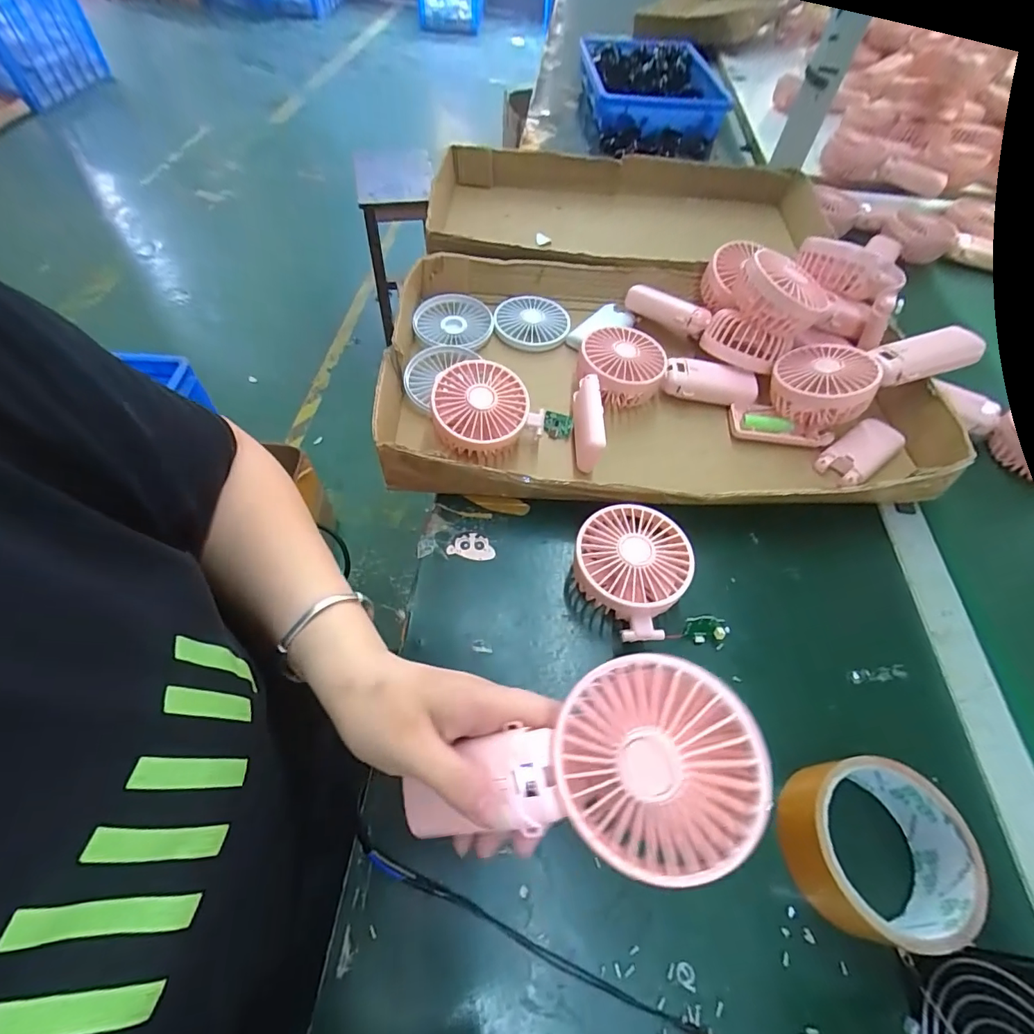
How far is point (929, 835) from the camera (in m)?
0.261
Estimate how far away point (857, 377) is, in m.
0.444
